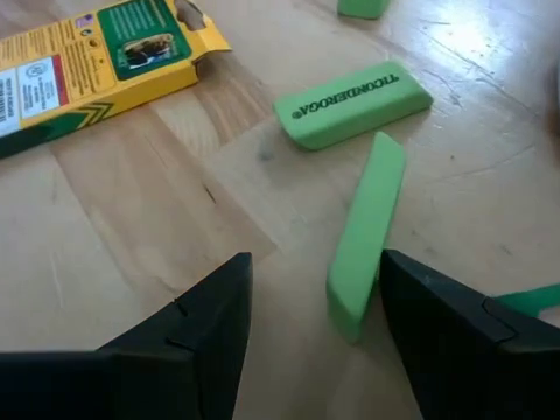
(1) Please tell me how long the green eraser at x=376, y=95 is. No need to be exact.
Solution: It measures roughly 5 cm.
